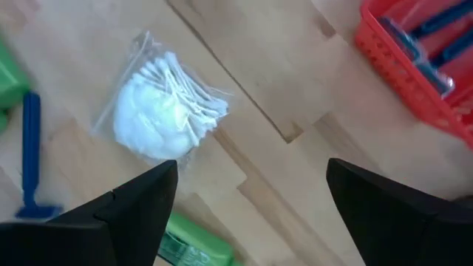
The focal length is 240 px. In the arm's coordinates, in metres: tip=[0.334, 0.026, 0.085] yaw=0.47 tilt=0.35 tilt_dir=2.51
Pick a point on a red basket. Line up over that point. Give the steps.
Red basket: pixel (440, 111)
Where the gripper would land: (266, 149)
Offset right in the picture ≈ 0.103 m
Offset up in the picture ≈ 0.029 m
Picture right, in the arm's axes = (cos(yaw), sin(yaw)) = (cos(0.47), sin(0.47)) = (0.892, 0.453)
Picture up, in the arm's axes = (-sin(yaw), cos(yaw)) = (-0.453, 0.892)
Move = offset right * picture right + offset up * picture up = 0.103 * (0.892, 0.453) + 0.029 * (-0.453, 0.892) = (0.079, 0.073) m
New position = tip + move = (0.334, 0.026) + (0.079, 0.073) = (0.413, 0.099) m
Length of the move = sqrt(0.079^2 + 0.073^2) = 0.108 m
Lined up already (within 0.02 m)? 0.108 >= 0.02, so no
